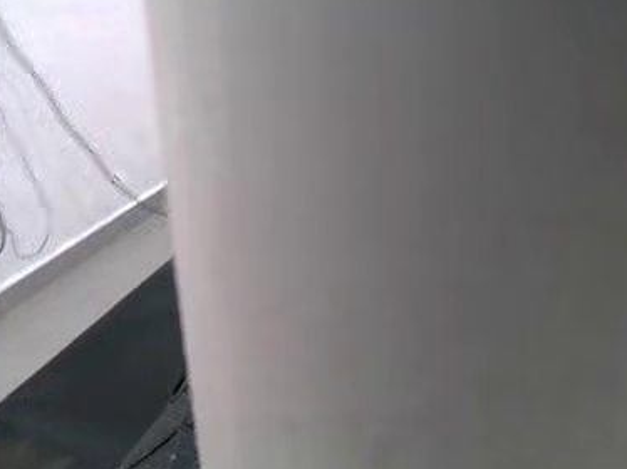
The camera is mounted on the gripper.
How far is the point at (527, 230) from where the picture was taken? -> 47 mm
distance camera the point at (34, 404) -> 389 mm
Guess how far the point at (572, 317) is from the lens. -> 47 mm
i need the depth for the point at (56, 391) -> 398 mm
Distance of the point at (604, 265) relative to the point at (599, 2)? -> 17 mm
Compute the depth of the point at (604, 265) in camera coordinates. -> 46 mm
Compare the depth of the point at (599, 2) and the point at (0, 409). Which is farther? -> the point at (0, 409)
